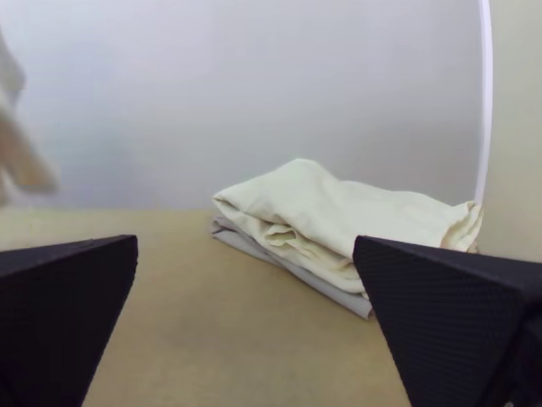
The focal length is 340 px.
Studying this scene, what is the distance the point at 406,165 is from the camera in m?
0.67

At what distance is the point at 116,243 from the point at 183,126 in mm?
562

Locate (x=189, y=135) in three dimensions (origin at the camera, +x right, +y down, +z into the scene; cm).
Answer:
(-15.5, -12.6, 61.9)

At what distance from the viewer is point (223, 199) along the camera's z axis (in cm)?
45.9

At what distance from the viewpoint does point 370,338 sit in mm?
270

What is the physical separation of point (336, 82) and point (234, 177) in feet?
0.88

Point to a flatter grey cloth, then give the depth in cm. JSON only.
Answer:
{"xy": [316, 284], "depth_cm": 33.8}

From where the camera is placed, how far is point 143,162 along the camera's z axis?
0.63 meters

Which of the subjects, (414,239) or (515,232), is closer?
(414,239)

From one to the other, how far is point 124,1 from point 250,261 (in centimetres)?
52.6

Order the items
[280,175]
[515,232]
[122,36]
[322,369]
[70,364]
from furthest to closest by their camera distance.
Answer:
[515,232], [122,36], [280,175], [322,369], [70,364]

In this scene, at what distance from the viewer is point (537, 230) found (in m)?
0.54

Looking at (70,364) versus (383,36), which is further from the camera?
(383,36)

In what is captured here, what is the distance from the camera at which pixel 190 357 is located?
254 millimetres

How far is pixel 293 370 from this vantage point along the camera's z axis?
0.790 ft

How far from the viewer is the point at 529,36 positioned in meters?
0.47

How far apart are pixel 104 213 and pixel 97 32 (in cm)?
35.3

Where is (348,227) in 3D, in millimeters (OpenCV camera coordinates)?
(76, 25, 326)
